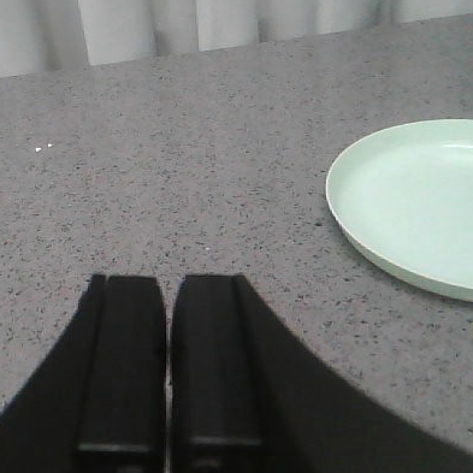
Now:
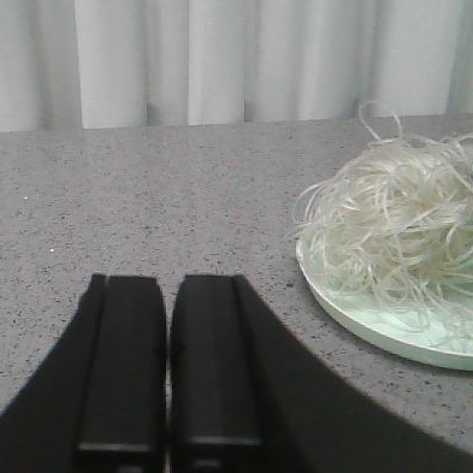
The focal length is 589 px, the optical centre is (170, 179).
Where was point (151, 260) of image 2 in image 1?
[172, 208]
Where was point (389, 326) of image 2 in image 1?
[427, 266]
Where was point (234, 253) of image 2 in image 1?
[257, 193]
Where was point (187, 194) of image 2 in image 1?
[204, 130]
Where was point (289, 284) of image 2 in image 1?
[318, 223]
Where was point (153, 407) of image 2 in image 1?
on the gripper
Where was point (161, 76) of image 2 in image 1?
[167, 0]
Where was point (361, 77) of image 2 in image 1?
out of view
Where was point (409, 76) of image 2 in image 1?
out of view
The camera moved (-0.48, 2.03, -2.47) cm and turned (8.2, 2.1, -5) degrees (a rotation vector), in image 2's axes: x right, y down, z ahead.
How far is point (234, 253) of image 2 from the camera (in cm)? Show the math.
Match in image 1: (257, 193)
Lens distortion: small
Corrected for the turn = (257, 193) rotated by (-8.2, -2.1, 5) degrees = (231, 285)
Disparity in y = 285 - 253 = 32 px
Pixels from centre = 285 - 179 = 106 px
Depth = (focal length · move down - pixels from centre · move ahead) / disparity = (589 · 2.03 - 106 · (-2.47)) / 32 = (1195.67 - (-261.82)) / 32 = 1457.49 / 32 = 45.5 cm
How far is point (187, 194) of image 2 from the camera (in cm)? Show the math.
Match in image 1: (204, 130)
Lens distortion: small
Corrected for the turn = (204, 130) rotated by (-8.2, -2.1, 5) degrees = (183, 217)
Disparity in y = 217 - 194 = 23 px
Pixels from centre = 217 - 179 = 38 px
Depth = (focal length · move down - pixels from centre · move ahead) / disparity = (589 · 2.03 - 38 · (-2.47)) / 23 = (1195.67 - (-93.86)) / 23 = 1289.53 / 23 = 56.1 cm
